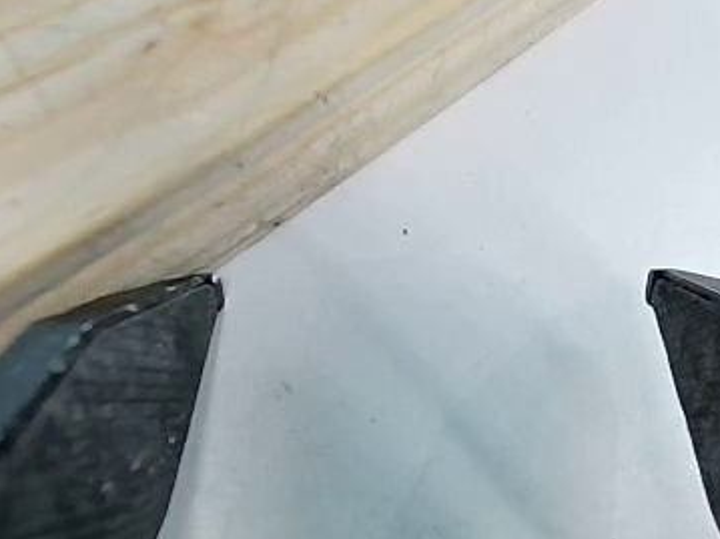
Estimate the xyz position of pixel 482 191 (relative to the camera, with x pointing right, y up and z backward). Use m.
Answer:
(0.025, 0.016, -0.120)

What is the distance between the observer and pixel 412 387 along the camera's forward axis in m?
0.104

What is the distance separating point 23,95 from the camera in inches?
3.66

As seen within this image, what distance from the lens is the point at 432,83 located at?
115mm

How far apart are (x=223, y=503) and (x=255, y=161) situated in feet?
0.174

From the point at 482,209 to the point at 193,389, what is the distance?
0.203ft

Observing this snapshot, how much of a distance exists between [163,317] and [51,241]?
1.7 cm

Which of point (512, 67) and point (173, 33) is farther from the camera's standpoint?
point (512, 67)

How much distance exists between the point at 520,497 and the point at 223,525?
47 millimetres

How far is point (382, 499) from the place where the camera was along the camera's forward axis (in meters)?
0.097

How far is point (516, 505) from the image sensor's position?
0.097 m

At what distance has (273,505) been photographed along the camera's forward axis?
96 mm

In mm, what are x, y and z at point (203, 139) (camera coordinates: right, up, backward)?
(-22, 19, -92)

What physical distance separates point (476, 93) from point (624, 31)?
0.042 metres

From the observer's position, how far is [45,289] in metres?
0.087

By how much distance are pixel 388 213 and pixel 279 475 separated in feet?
0.167

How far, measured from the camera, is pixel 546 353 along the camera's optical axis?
0.107 meters

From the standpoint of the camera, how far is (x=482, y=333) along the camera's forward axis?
108mm

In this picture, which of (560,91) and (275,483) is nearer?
(275,483)

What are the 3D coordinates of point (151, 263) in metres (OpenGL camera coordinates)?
(-0.032, 0.001, -0.097)

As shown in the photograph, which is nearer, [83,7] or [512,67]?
[83,7]
